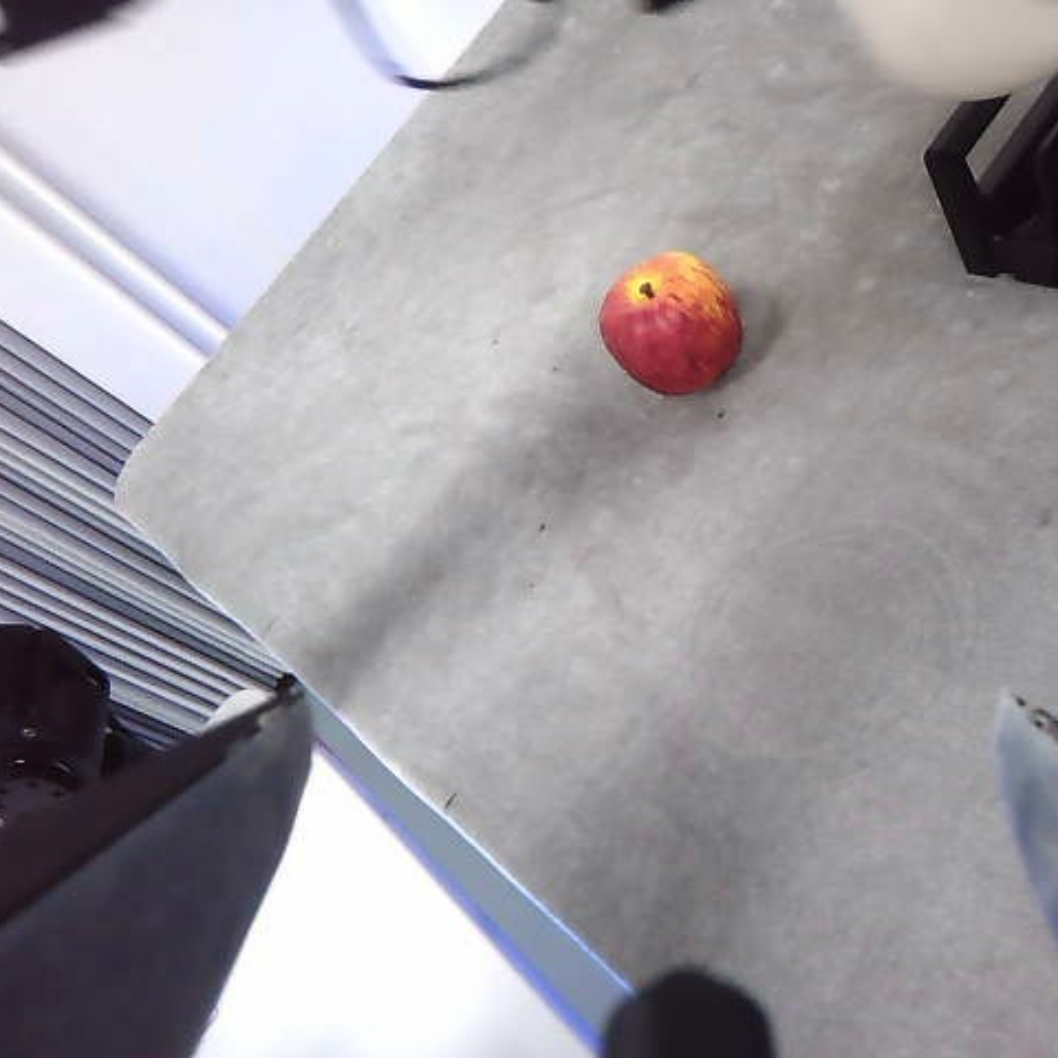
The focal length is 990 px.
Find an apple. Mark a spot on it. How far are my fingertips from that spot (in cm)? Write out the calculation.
Where the fingertips would meet: pixel (675, 717), depth ~ 13.4 cm
Apple: pixel (671, 325), depth ~ 51.7 cm
Forward = object depth - fingertip depth = 51.7 - 13.4 = 38.3 cm
Right of the fingertips ~ -0.3 cm
Down from the fingertips ~ -13.1 cm
Distance = sqrt(forward**2 + right**2 + down**2) = sqrt(38.3**2 + (-0.3)**2 + (-13.1)**2) = 40.5 cm
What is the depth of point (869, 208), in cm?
57.0
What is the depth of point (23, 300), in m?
1.311
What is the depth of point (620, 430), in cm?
57.7
